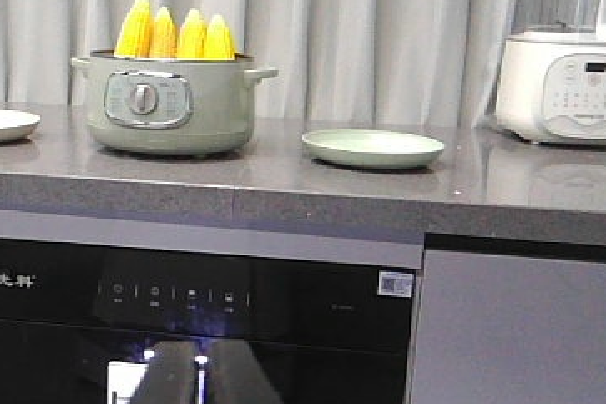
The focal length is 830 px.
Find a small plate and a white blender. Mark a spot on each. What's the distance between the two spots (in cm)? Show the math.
Small plate: pixel (401, 154), depth ≈ 108.3 cm
White blender: pixel (573, 64), depth ≈ 129.7 cm
Difference in the image plane ≈ 35.0 cm
Depth difference = 129.7 − 108.3 = 21.4 cm
Straight-line distance = √(difference in the image plane² + depth difference²) = √(35.0² + 21.4²) = 41.0 cm
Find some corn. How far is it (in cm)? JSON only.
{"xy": [164, 34], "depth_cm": 125.2}
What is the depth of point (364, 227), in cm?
98.0
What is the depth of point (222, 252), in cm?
101.6
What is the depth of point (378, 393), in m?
1.034
